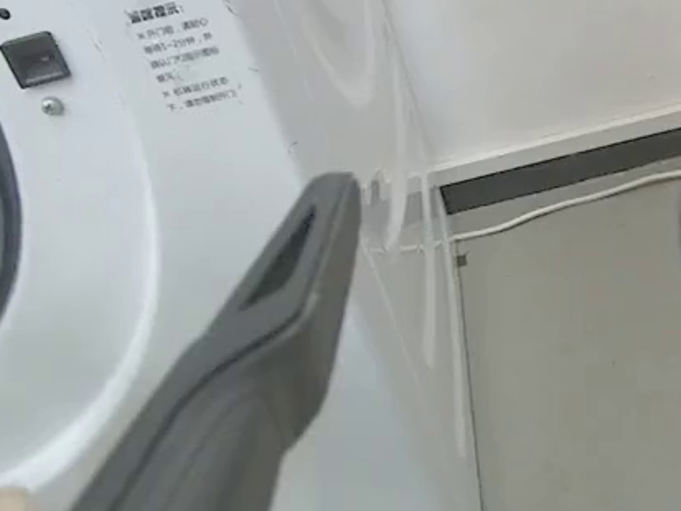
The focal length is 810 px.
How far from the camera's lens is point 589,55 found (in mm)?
876

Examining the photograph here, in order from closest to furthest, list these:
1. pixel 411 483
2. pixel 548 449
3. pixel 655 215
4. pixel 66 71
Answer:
pixel 66 71 < pixel 411 483 < pixel 548 449 < pixel 655 215

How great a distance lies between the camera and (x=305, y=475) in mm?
487

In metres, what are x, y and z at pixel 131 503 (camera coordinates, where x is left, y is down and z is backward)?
(0.017, 0.020, -0.073)

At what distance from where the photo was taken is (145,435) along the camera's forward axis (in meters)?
0.079

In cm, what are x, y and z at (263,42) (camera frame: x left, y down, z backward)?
(3.3, -9.0, -34.4)

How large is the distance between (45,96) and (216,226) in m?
0.093

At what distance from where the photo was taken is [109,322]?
449mm

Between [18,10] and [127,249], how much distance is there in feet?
0.401

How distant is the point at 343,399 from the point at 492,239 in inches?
21.62

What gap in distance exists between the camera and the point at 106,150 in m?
0.390

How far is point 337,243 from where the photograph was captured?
0.102m

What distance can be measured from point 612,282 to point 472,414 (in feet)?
0.688

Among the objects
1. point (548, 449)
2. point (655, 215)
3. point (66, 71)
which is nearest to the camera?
point (66, 71)

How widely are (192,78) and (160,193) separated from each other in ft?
0.197

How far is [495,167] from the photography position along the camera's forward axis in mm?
973

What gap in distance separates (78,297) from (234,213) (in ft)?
0.363

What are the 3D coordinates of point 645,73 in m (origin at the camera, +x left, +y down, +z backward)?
(-0.351, -0.210, -0.882)

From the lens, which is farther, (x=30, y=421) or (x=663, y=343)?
(x=663, y=343)

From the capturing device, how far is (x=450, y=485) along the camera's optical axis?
55.0 cm

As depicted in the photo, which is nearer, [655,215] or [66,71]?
[66,71]

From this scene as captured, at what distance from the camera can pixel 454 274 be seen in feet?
2.991
